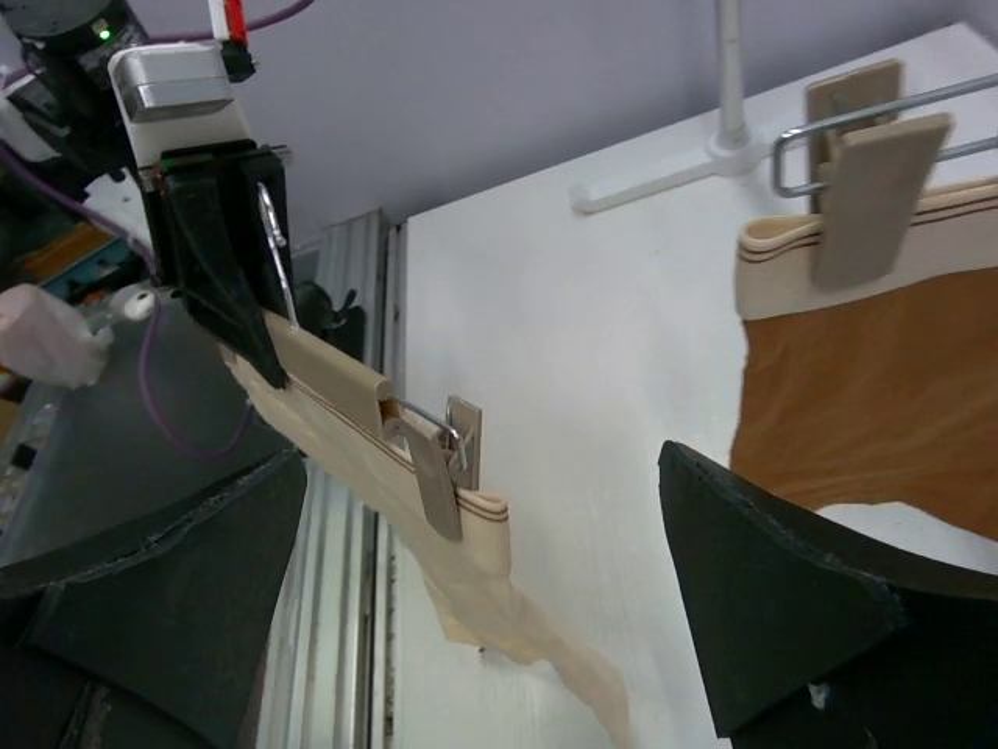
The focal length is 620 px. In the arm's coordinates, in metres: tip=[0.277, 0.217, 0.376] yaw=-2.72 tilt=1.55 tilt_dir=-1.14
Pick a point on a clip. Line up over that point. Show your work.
Clip: pixel (442, 476)
Where the gripper would land: (648, 718)
Error right in the image: about -0.038 m
Error up in the image: about 0.038 m
Image right, in the arm's axes = (cos(yaw), sin(yaw)) = (cos(-2.72), sin(-2.72)) = (-0.912, -0.409)
Image up, in the arm's axes = (-sin(yaw), cos(yaw)) = (0.409, -0.912)
Move = error right * image right + error up * image up = -0.038 * (-0.912, -0.409) + 0.038 * (0.409, -0.912) = (0.050, -0.019) m
New position = tip + move = (0.277, 0.217) + (0.050, -0.019) = (0.327, 0.198) m
Length of the move = sqrt(0.050^2 + (-0.019)^2) = 0.053 m
Lined up before the move (within 0.02 m)? 0.053 >= 0.02, so no
